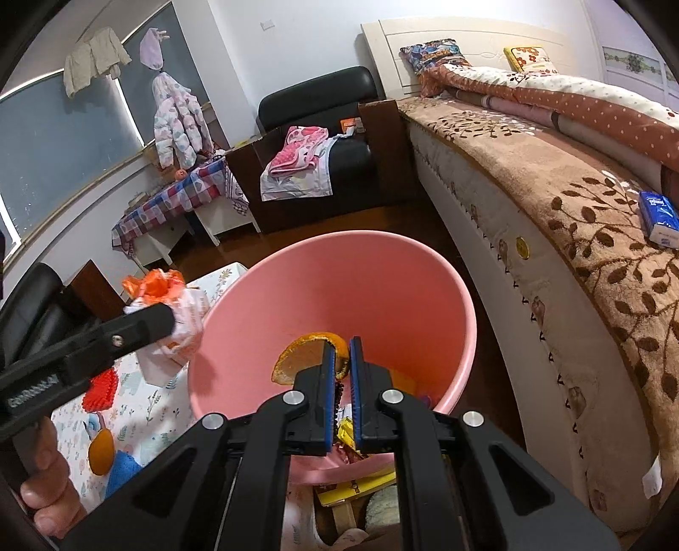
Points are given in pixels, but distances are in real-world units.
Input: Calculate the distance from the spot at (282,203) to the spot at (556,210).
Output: 51 inches
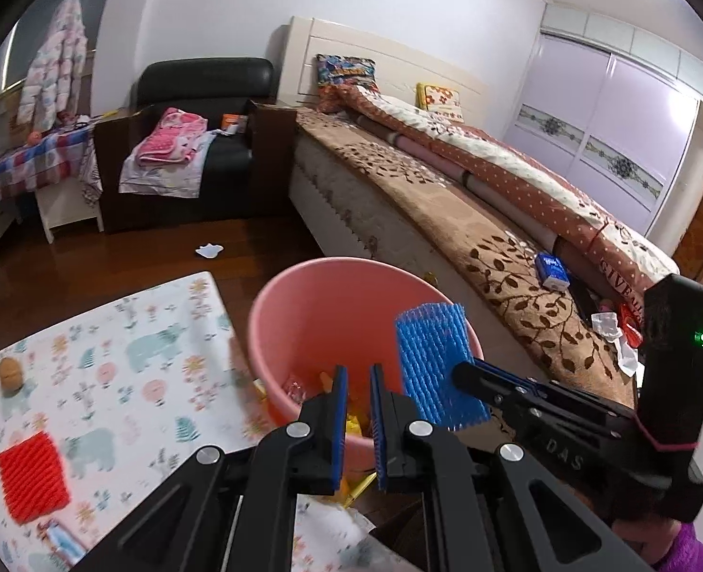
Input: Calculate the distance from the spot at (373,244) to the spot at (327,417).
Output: 27 inches
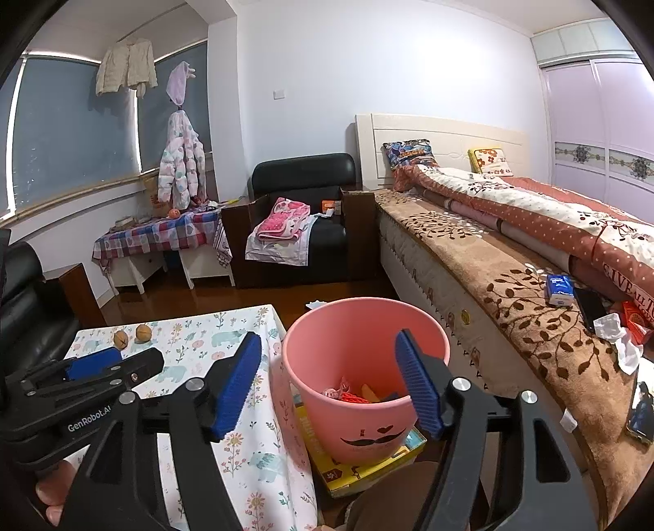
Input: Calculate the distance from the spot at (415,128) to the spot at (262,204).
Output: 53 inches
